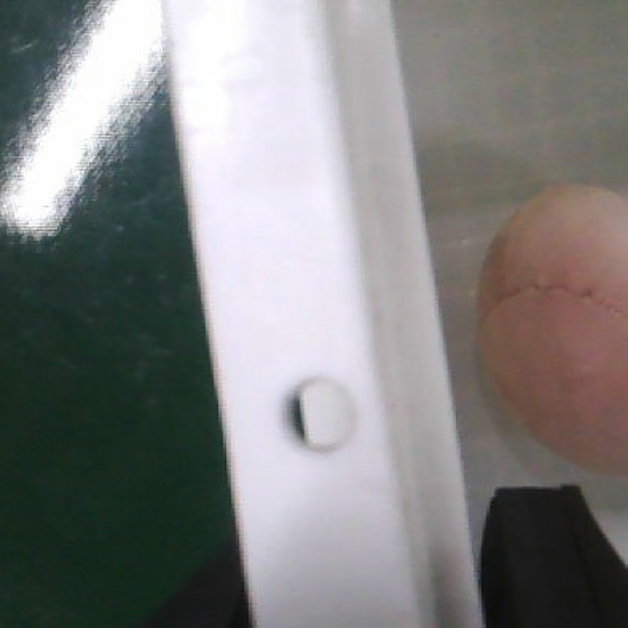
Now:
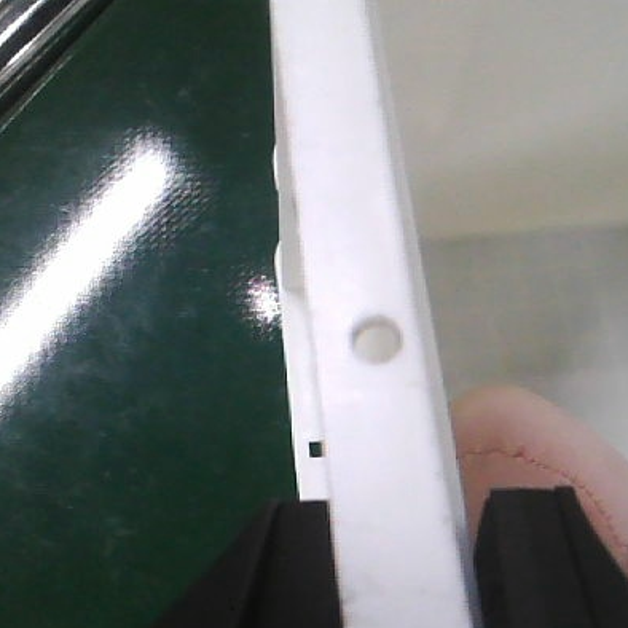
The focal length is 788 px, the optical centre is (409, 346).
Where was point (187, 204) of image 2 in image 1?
out of view
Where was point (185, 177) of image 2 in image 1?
out of view
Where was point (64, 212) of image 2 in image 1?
out of view
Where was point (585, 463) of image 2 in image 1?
out of view
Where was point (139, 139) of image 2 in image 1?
out of view
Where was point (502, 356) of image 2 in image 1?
[587, 124]
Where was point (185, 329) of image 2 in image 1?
hidden
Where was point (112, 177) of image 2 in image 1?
out of view
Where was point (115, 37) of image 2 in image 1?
out of view
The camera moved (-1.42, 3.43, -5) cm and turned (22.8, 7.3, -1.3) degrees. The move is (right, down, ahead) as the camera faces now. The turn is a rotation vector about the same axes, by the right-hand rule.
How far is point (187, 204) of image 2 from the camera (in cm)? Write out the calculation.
Same point in image 1: out of view, so can't triangulate
Depth by eye ≈ 37.4 cm
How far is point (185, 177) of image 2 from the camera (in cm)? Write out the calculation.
Same point in image 1: out of view, so can't triangulate
Depth by eye ≈ 37.9 cm
